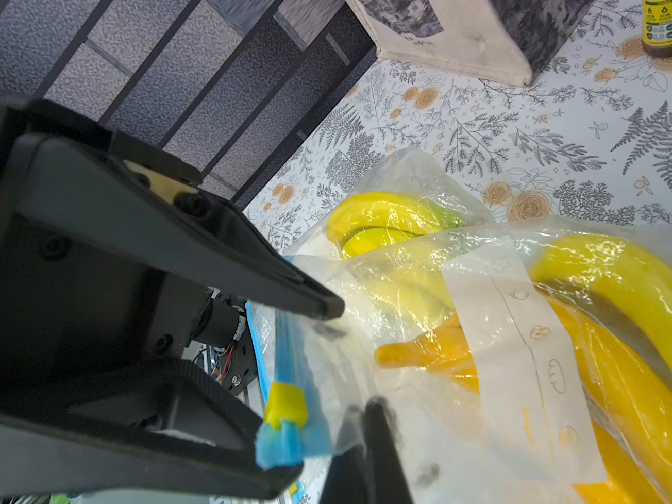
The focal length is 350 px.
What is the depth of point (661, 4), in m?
0.30
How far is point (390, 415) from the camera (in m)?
0.10
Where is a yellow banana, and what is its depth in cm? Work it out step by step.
Pixel: (372, 209)
Edge pixels: (327, 223), (441, 206)
Size in the image = √((441 − 327)² + (223 − 206)²) = 115 px
True size ≈ 12.7 cm
Depth = focal length × true size ÷ size in the image = 350 × 12.7 ÷ 115 = 38.7 cm
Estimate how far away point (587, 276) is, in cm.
22.9
